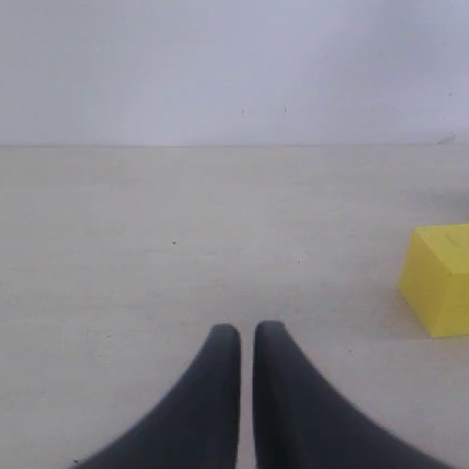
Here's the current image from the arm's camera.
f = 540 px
What's the fingertip-to-target distance if the target is the cube? Tell me briefly. It's 11 inches.
